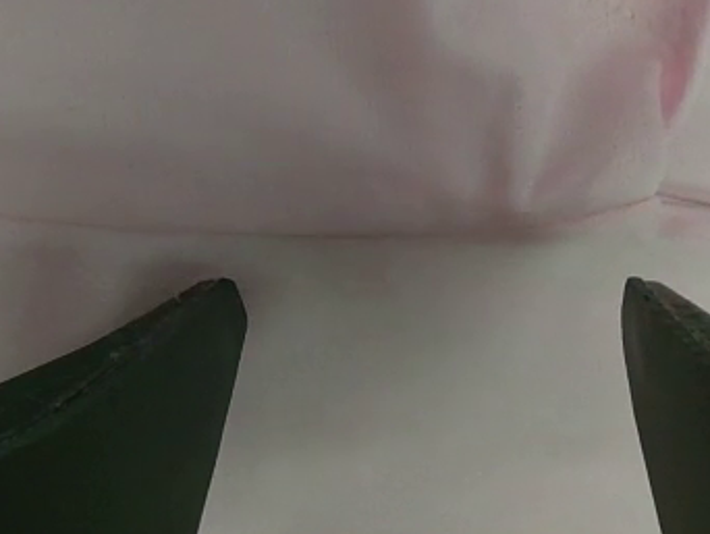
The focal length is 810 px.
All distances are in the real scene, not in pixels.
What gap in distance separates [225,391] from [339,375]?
34 millimetres

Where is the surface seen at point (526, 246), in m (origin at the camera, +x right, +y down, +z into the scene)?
(0.037, -0.005, 0.174)

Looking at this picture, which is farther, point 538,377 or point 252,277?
point 538,377

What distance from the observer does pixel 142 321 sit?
0.411 ft

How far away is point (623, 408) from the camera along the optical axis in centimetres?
19.5

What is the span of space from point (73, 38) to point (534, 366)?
0.116 metres

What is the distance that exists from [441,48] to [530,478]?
0.105 meters

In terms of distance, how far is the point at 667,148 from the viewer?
0.172m

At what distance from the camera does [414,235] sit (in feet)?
0.551

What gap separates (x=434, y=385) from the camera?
0.594ft

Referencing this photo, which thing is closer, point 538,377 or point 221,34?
point 221,34

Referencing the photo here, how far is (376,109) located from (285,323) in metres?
0.047

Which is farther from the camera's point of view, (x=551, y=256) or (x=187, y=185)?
(x=551, y=256)

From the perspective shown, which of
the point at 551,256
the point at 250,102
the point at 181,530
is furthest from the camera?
the point at 551,256

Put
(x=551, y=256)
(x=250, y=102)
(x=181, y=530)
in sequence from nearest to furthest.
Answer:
(x=181, y=530) < (x=250, y=102) < (x=551, y=256)

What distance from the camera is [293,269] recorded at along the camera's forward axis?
165mm

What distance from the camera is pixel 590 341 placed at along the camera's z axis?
0.610 ft

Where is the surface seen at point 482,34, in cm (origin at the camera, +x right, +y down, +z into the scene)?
(2.5, -4.6, 15.5)

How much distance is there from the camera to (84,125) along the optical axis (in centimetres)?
14.8

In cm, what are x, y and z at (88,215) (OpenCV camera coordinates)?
(-4.8, -1.0, 15.3)

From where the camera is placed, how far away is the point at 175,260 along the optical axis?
160 millimetres

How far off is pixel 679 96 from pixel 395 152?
65 mm

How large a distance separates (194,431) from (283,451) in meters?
0.051
